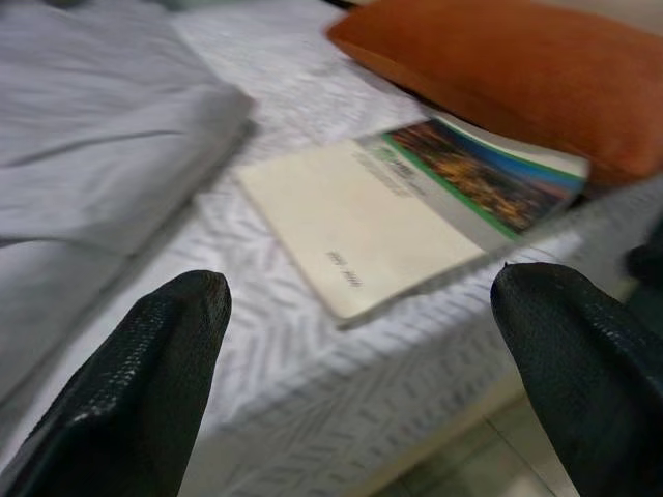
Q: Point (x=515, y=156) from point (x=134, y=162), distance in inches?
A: Roughly 14.2 in
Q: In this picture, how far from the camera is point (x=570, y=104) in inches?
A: Roughly 14.8 in
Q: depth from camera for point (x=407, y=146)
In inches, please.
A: Roughly 18.4 in
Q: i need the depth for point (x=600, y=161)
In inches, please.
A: Roughly 13.8 in
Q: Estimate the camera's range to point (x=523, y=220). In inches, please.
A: Roughly 14.8 in
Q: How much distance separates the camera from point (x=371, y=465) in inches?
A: Roughly 15.0 in
